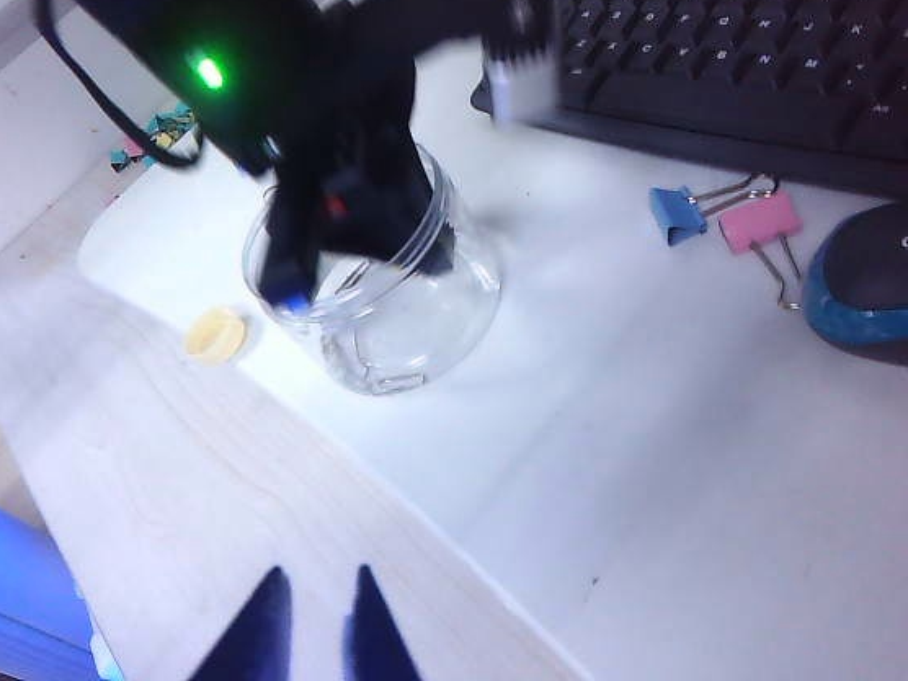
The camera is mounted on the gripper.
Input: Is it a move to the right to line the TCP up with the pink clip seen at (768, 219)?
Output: yes
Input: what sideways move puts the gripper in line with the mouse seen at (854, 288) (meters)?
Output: 0.151 meters to the right
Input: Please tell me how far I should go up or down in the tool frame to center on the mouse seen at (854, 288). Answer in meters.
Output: 0.041 meters down
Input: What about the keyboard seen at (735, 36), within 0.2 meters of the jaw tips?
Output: no
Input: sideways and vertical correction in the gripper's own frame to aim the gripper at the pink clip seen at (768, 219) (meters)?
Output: 0.151 meters to the right; 0.048 meters down
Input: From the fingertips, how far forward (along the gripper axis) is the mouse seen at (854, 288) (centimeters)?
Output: approx. 14.1 centimeters
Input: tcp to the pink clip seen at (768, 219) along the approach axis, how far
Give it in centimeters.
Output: approx. 20.3 centimeters
